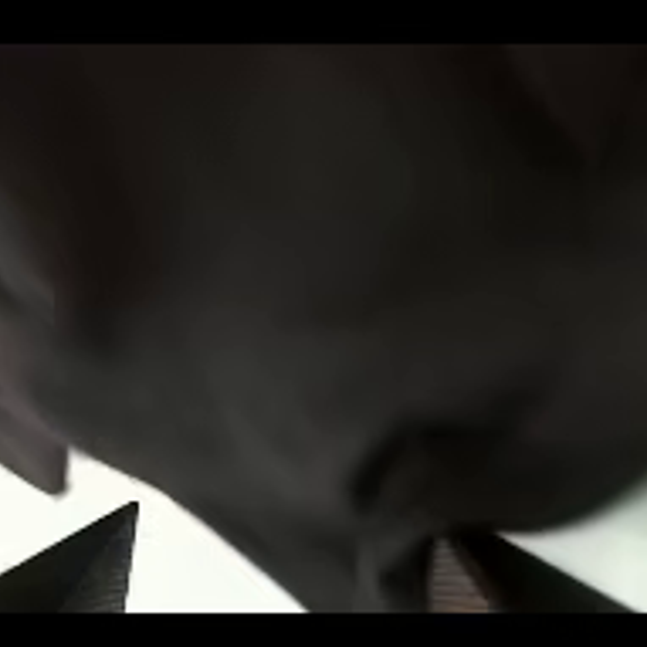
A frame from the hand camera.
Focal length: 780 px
Q1. What depth does the camera see the surface at (584, 560) at?
[A] 9.5 centimetres
[B] 5.4 centimetres
[C] 16.7 centimetres
A1. C

Q2. Quick one: depth of the surface at (282, 130)?
[A] 14.5 centimetres
[B] 68.1 centimetres
[C] 6.7 centimetres
[D] 31.4 centimetres
A2. A

Q3. closest to cam between the surface at (337, 127) and the surface at (42, 516)?
[A] the surface at (337, 127)
[B] the surface at (42, 516)
A3. A

Q4. The surface at (15, 530) closer than the surface at (513, 584)?
[A] No
[B] Yes
A4. A

Q5. Guess how far the surface at (503, 333) is from the lens.
[A] 7.3 centimetres
[B] 14.5 centimetres
A5. B

Q6. How distant is the surface at (42, 516) from the surface at (503, 333)?
[A] 44.9 centimetres
[B] 23.0 centimetres
A6. B

Q7. Q: distance between the surface at (513, 584) and the surface at (584, 560) (centimetres)?
A7. 3.2 centimetres

